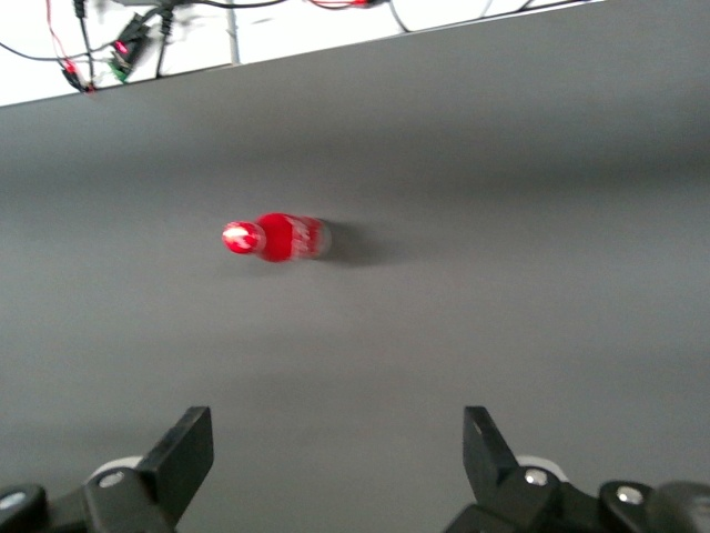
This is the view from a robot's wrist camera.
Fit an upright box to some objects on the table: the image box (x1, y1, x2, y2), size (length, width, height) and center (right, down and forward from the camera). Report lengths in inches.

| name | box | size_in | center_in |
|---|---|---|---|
| red soda bottle | [222, 213, 329, 262] | [1.8, 1.7, 7.2] | [-2.7, -1.1, 17.6] |

